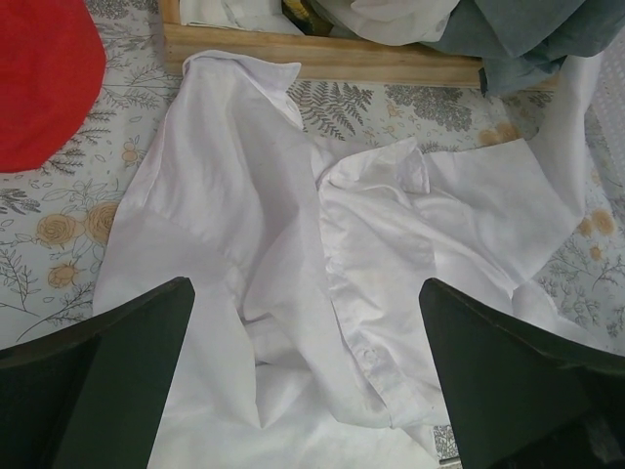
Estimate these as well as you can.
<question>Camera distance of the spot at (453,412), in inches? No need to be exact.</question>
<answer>5 inches</answer>
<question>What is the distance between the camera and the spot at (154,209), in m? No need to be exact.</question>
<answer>0.30 meters</answer>
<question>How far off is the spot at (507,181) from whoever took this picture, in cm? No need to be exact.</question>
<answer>48 centimeters</answer>
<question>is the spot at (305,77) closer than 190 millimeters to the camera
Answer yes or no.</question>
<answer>no</answer>
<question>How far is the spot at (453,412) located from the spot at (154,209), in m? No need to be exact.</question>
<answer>0.26 meters</answer>
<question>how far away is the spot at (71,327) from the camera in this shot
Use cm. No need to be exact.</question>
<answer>9 centimeters</answer>
